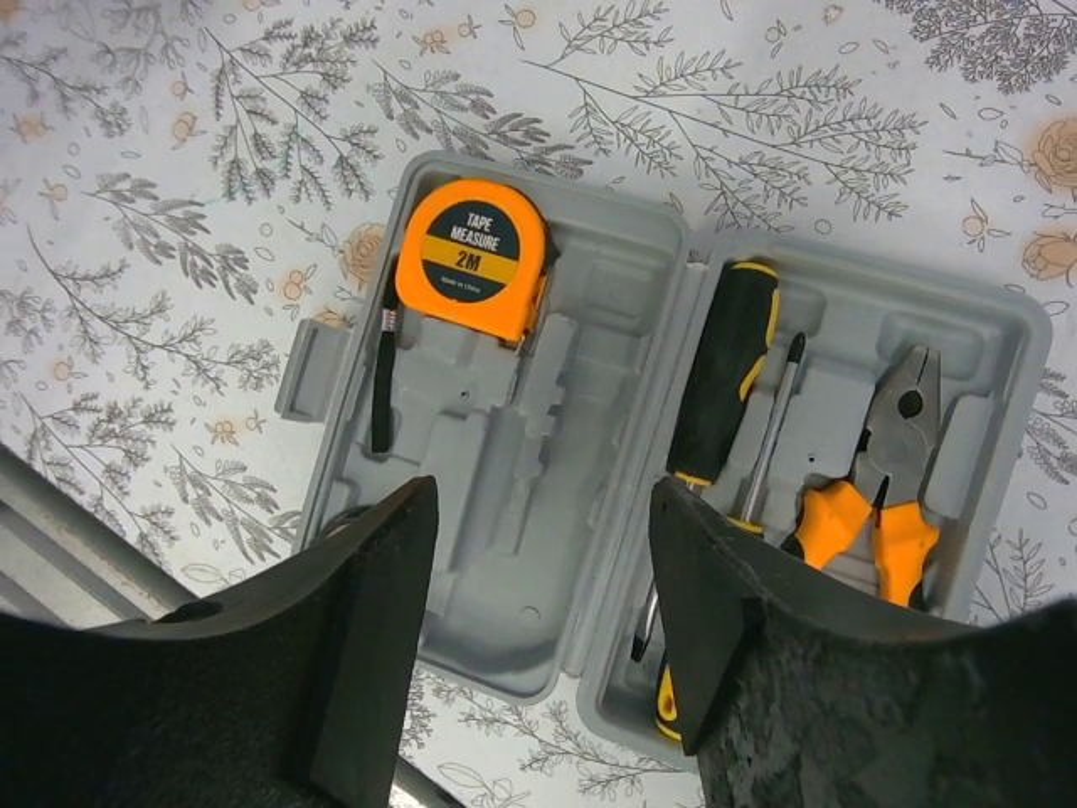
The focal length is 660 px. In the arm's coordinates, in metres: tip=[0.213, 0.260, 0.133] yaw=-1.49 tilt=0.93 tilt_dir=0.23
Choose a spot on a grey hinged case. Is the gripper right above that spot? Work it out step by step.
Grey hinged case: pixel (544, 441)
Going straight down, the gripper lands at: (601, 470)
Gap right in the image ≈ -0.022 m
Gap up in the image ≈ 0.012 m
Image right, in the arm's axes = (cos(yaw), sin(yaw)) = (cos(-1.49), sin(-1.49)) = (0.081, -0.997)
Image up, in the arm's axes = (-sin(yaw), cos(yaw)) = (0.997, 0.081)
Move = gap right × image right + gap up × image up = -0.022 × (0.081, -0.997) + 0.012 × (0.997, 0.081) = (0.010, 0.023) m
New position = tip + move = (0.213, 0.260) + (0.010, 0.023) = (0.223, 0.283) m
Length of the move = √(0.010² + 0.023²) = 0.025 m
Lined up (within 0.02 m)? 0.025 ≥ 0.02, so no
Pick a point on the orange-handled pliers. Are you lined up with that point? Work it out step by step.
Orange-handled pliers: pixel (899, 438)
Going straight down, the gripper lands at: (601, 470)
Gap right in the image ≈ 0.108 m
Gap up in the image ≈ 0.013 m
Image right, in the arm's axes = (cos(yaw), sin(yaw)) = (cos(-1.49), sin(-1.49)) = (0.081, -0.997)
Image up, in the arm's axes = (-sin(yaw), cos(yaw)) = (0.997, 0.081)
Move = gap right × image right + gap up × image up = 0.108 × (0.081, -0.997) + 0.013 × (0.997, 0.081) = (0.022, -0.107) m
New position = tip + move = (0.213, 0.260) + (0.022, -0.107) = (0.235, 0.153) m
Length of the move = √(0.022² + (-0.107)²) = 0.109 m
Lined up (within 0.02 m)? 0.109 ≥ 0.02, so no
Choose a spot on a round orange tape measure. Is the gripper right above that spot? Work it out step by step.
Round orange tape measure: pixel (473, 251)
Going straight down, the gripper lands at: (601, 470)
Gap right in the image ≈ -0.047 m
Gap up in the image ≈ 0.086 m
Image right, in the arm's axes = (cos(yaw), sin(yaw)) = (cos(-1.49), sin(-1.49)) = (0.081, -0.997)
Image up, in the arm's axes = (-sin(yaw), cos(yaw)) = (0.997, 0.081)
Move = gap right × image right + gap up × image up = -0.047 × (0.081, -0.997) + 0.086 × (0.997, 0.081) = (0.082, 0.054) m
New position = tip + move = (0.213, 0.260) + (0.082, 0.054) = (0.295, 0.314) m
Length of the move = √(0.082² + 0.054²) = 0.098 m
Lined up (within 0.02 m)? 0.098 ≥ 0.02, so no
